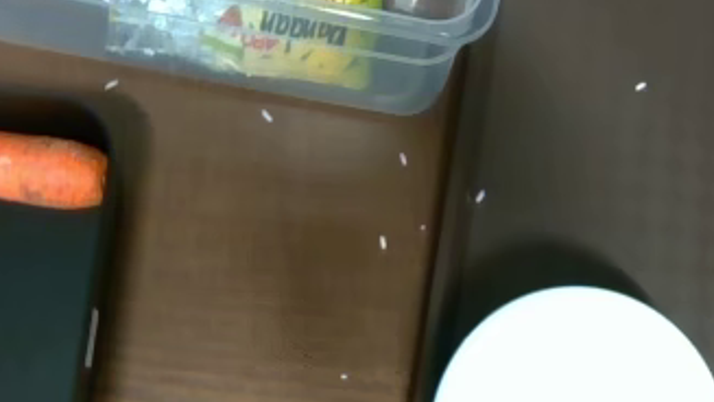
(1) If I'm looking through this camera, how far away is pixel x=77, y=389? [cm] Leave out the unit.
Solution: 30.7
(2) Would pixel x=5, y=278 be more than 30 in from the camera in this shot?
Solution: No.
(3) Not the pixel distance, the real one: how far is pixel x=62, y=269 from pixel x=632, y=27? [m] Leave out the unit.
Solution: 0.299
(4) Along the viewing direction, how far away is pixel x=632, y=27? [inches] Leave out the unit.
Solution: 14.3
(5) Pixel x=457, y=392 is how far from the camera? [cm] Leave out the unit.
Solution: 27.5
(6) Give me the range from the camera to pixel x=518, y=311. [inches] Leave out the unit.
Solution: 10.8
